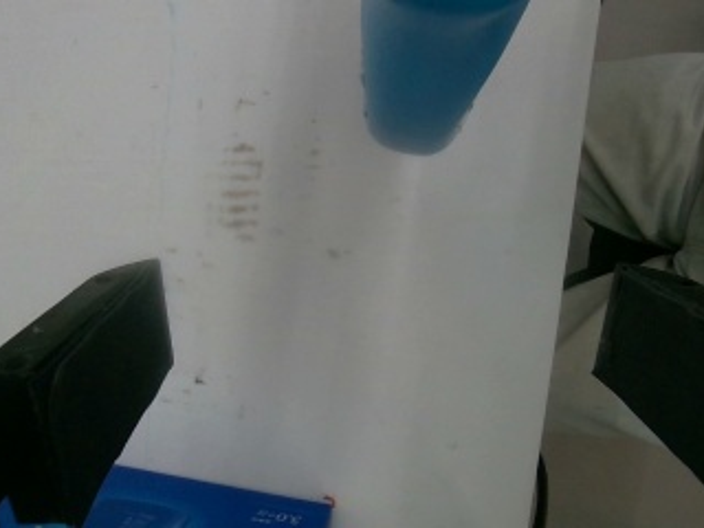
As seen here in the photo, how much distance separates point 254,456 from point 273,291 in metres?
0.129

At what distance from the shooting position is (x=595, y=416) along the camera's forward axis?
0.459 meters

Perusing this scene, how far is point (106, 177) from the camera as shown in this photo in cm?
36.3

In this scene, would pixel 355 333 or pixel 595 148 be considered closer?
pixel 355 333

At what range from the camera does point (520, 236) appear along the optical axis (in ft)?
1.110

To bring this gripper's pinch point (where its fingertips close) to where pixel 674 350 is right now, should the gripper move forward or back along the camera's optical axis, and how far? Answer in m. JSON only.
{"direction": "back", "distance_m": 0.037}

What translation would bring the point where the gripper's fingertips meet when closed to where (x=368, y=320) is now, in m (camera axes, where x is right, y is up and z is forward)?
(0.006, -0.033, 0.237)

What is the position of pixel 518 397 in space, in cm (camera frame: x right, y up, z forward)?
(11.8, -9.5, 34.4)

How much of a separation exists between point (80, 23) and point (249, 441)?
0.348 metres

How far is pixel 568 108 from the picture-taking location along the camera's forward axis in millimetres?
331

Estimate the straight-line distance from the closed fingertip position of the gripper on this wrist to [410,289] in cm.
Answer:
23.6

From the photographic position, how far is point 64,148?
366 millimetres

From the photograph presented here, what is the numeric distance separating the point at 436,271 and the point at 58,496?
11.81 inches

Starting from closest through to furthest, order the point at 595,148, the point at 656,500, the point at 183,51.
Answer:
the point at 183,51 → the point at 595,148 → the point at 656,500

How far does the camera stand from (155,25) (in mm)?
354

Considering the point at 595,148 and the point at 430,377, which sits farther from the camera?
the point at 595,148

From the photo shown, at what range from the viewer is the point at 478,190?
339 mm

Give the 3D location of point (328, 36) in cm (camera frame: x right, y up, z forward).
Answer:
(-1.7, 16.4, 34.3)

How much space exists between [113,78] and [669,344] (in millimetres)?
398

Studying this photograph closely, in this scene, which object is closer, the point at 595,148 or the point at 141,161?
the point at 141,161

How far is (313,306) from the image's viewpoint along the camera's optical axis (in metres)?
0.353

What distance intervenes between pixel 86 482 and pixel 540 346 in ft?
1.059

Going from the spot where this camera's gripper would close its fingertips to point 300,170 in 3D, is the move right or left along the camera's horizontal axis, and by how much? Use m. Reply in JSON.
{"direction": "left", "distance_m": 0.043}

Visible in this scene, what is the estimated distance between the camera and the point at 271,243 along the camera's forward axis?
0.354 m

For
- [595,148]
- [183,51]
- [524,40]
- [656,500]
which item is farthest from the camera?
[656,500]

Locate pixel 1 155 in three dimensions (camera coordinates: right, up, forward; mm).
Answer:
(-282, 88, 371)

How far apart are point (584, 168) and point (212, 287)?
371 millimetres
